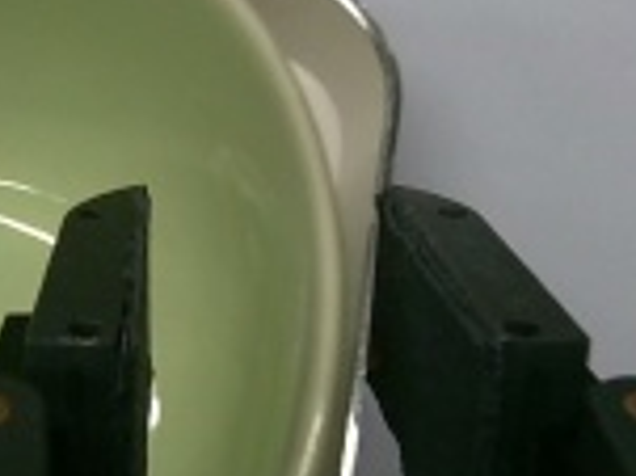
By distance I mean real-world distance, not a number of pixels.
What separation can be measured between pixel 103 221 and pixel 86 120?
49 millimetres

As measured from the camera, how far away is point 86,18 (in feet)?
0.389

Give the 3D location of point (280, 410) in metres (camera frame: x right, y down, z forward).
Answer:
(-0.004, 0.016, 0.088)

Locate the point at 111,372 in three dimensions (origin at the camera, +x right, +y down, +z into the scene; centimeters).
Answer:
(-1.6, 1.1, 7.0)

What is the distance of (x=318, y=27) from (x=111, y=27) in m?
0.055

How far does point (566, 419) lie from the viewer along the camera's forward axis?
0.248 feet

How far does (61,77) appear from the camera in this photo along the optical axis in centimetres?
12.9

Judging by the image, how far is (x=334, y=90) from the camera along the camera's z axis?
6.60 inches

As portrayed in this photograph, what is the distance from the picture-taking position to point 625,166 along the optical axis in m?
0.168

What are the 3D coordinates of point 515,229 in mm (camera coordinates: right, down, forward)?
(33, -2, 162)

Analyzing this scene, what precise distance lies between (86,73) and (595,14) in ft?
0.337

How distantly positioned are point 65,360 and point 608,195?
0.390 ft

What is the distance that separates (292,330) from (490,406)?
23 millimetres

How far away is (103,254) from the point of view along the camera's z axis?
83 mm

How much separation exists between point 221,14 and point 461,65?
0.085 m

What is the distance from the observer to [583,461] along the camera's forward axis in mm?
72

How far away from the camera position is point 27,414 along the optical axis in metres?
0.066

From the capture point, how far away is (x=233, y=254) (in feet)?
0.386
